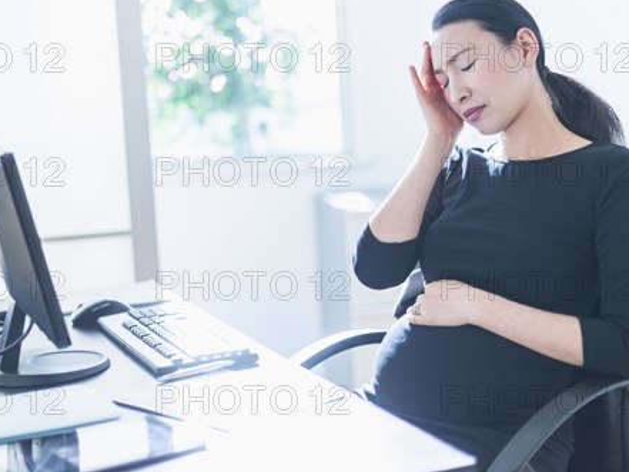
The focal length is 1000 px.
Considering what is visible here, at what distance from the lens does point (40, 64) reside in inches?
110

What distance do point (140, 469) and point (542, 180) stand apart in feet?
3.39

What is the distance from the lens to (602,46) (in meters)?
2.94

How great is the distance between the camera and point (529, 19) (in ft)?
6.52

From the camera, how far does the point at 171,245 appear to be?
3.92 meters

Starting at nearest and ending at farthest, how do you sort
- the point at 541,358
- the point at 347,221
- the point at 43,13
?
1. the point at 541,358
2. the point at 43,13
3. the point at 347,221

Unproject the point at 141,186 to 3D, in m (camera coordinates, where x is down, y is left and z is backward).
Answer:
(-0.15, 0.50, -2.90)

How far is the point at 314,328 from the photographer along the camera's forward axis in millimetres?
4095

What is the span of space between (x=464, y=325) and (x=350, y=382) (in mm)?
2074

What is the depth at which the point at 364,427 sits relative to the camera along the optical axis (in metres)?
1.34

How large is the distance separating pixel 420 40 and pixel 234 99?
31.5 inches

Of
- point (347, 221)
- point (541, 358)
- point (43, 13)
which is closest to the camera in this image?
point (541, 358)

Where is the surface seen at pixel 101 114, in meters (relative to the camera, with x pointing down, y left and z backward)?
(-0.35, 0.61, -2.86)

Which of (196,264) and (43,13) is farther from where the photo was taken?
(196,264)

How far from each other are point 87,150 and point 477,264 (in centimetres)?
138

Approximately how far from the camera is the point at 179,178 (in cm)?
391

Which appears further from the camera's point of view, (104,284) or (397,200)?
(104,284)

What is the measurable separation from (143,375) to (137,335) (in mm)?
223

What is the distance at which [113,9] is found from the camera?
9.26ft

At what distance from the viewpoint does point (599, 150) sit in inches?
74.0

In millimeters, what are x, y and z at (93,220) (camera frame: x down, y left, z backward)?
(-46, 645, -2900)

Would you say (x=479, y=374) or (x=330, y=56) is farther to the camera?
(x=330, y=56)

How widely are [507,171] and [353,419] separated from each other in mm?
794
